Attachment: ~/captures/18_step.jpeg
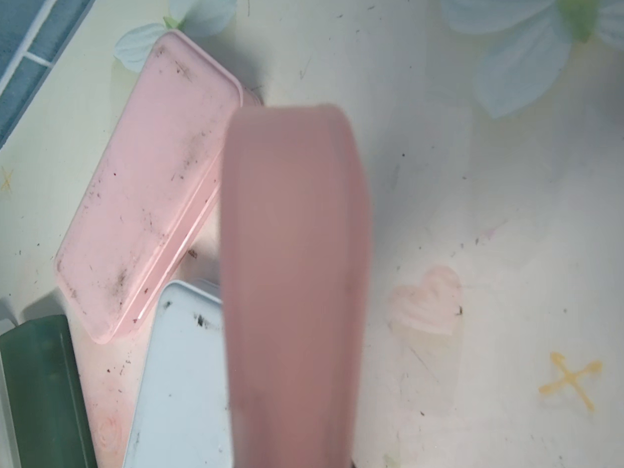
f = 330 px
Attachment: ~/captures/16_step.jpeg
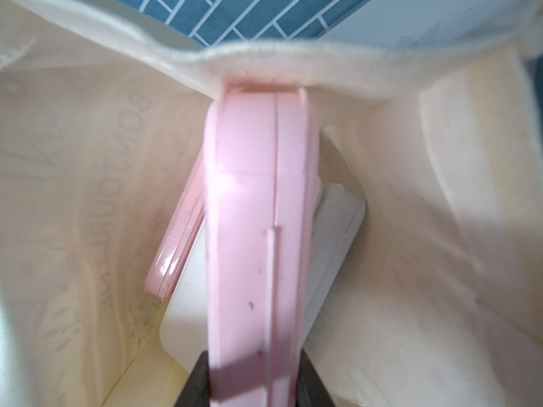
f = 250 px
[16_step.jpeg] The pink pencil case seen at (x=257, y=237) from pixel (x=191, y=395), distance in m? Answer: ~0.047 m
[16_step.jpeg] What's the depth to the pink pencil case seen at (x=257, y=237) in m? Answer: ~0.068 m
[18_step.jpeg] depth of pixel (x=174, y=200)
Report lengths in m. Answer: ~0.208 m
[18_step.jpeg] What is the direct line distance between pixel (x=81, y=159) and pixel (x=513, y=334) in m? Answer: ~0.349 m
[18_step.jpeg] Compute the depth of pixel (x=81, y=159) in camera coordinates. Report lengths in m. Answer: ~0.294 m
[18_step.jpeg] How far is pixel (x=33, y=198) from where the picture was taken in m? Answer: ~0.321 m
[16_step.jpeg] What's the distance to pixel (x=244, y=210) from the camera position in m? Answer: ~0.067 m
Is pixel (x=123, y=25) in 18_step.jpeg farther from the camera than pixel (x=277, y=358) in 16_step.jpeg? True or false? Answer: True
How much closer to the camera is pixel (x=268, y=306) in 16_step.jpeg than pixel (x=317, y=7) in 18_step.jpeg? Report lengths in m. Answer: 0.144 m
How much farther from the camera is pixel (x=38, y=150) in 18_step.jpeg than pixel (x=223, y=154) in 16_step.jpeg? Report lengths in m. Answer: 0.257 m
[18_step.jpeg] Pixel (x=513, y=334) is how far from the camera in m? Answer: ~0.164 m
